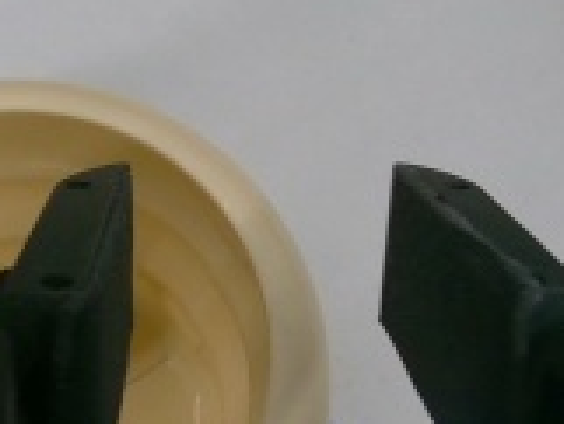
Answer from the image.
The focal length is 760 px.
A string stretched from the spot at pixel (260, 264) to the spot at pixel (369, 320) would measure 11 cm.
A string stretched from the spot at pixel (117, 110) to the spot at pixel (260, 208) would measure 3 cm.
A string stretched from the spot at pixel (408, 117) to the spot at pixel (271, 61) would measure 5 cm.
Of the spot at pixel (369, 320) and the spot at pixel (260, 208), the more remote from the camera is the spot at pixel (369, 320).
